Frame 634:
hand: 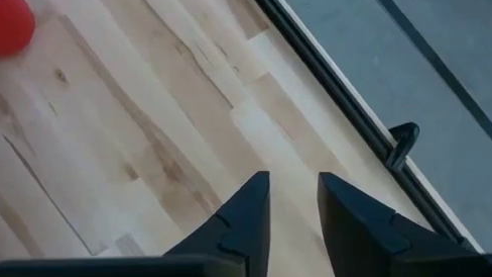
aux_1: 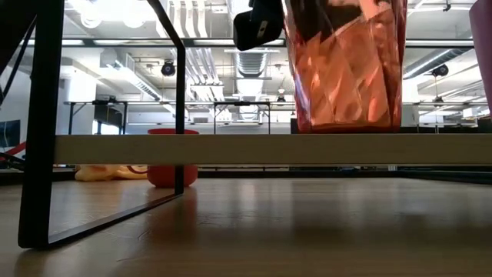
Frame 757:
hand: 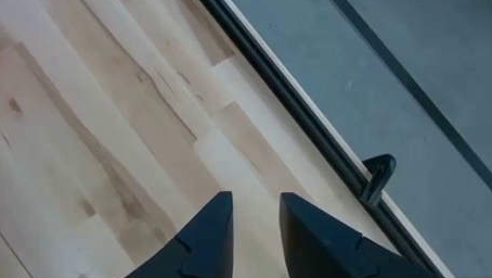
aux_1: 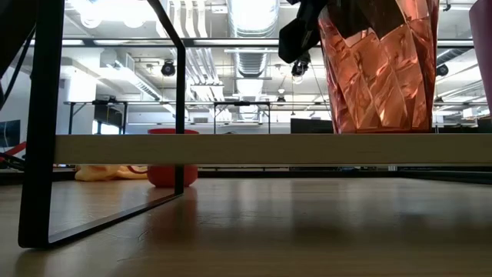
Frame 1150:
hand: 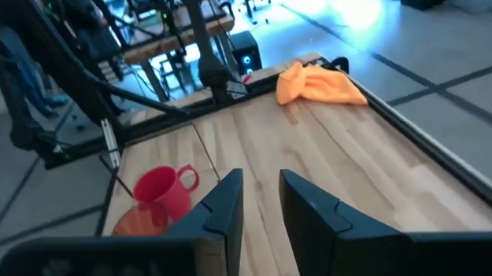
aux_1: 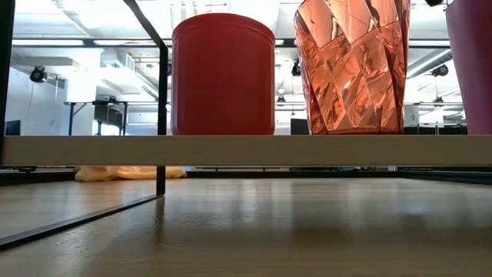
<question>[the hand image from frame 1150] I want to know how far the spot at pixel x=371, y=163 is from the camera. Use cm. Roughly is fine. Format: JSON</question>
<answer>{"estimate_cm": 55}</answer>
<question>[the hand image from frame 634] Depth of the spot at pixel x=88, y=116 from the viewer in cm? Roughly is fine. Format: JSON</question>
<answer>{"estimate_cm": 41}</answer>
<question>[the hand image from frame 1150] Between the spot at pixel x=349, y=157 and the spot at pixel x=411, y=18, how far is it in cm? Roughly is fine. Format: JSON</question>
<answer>{"estimate_cm": 329}</answer>
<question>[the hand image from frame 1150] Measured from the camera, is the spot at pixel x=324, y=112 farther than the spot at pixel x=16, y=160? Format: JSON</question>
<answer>{"estimate": false}</answer>
